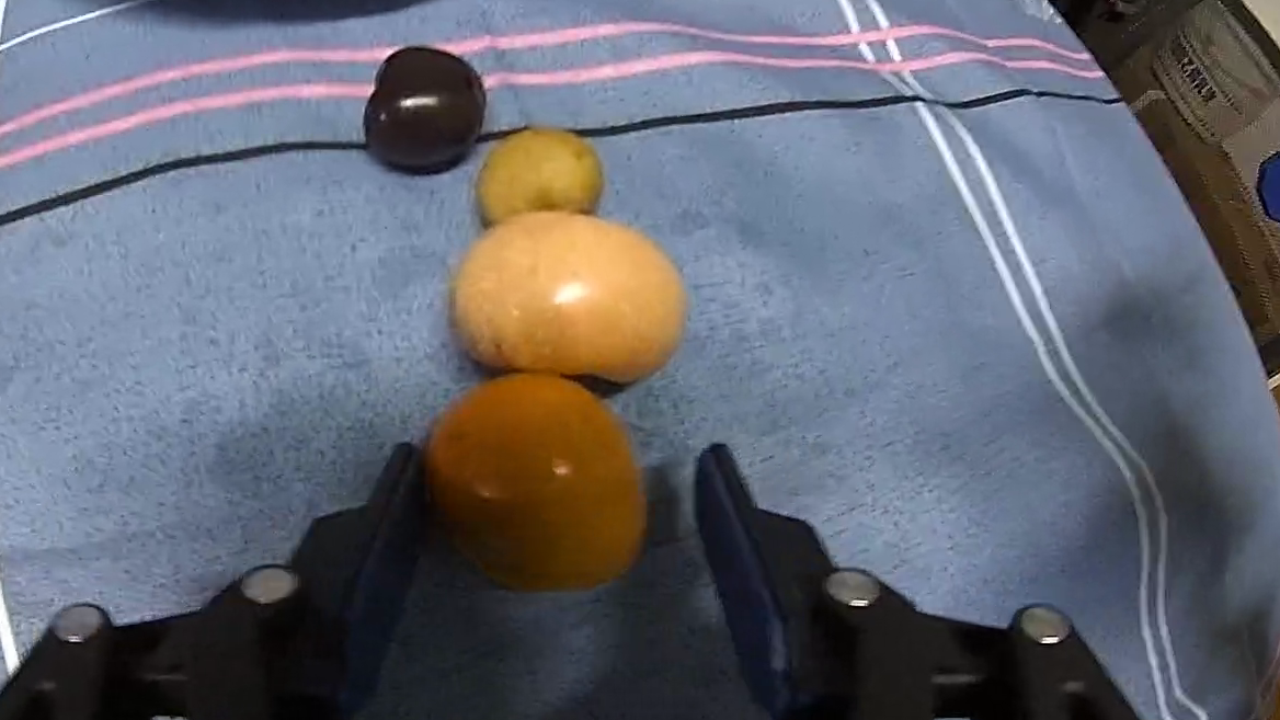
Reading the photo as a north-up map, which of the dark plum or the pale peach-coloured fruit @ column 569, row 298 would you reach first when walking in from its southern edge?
the pale peach-coloured fruit
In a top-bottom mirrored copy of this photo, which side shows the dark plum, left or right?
left
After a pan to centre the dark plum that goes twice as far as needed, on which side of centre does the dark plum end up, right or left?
right
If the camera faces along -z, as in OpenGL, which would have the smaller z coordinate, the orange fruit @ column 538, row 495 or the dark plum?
the dark plum
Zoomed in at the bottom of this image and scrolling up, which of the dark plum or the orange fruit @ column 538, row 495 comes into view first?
the orange fruit
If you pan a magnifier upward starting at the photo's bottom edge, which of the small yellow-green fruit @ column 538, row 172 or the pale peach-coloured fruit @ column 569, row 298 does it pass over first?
the pale peach-coloured fruit
